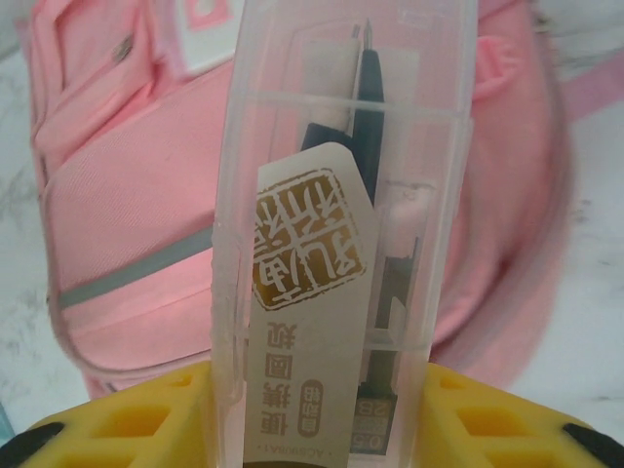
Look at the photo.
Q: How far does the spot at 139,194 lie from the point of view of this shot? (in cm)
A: 21.6 centimetres or so.
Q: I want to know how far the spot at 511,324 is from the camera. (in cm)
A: Somewhere near 22.8 centimetres.
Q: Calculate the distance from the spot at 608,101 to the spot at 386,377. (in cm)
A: My estimate is 24.5 centimetres.
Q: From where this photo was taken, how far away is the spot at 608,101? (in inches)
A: It's about 8.9 inches away.
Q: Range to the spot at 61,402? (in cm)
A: The spot at 61,402 sits about 38.4 centimetres away.
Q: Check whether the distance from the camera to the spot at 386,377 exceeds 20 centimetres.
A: No.
